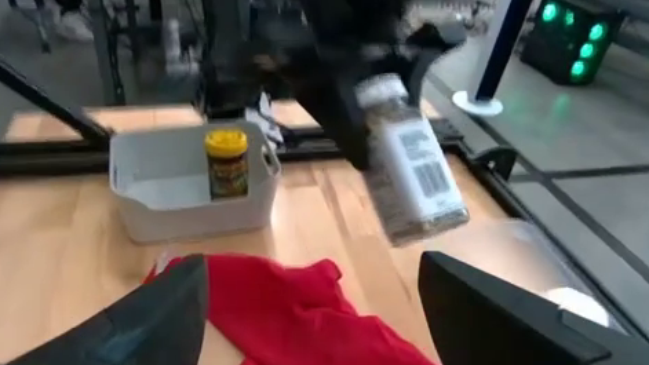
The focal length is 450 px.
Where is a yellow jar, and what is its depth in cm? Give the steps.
Position in the image: (223, 139)
Opposite edges: (226, 128), (226, 197)
Apparent size = 197 - 128 = 69 px
Real size: about 8.1 cm
Distance from the camera = focal length * real size / apparent size = 450 * 8.1 / 69 = 52.8 cm
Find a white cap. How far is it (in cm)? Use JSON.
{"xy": [383, 88], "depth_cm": 29.4}
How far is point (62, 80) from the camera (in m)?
2.551
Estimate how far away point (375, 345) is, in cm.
38.8
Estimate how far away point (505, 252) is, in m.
0.537
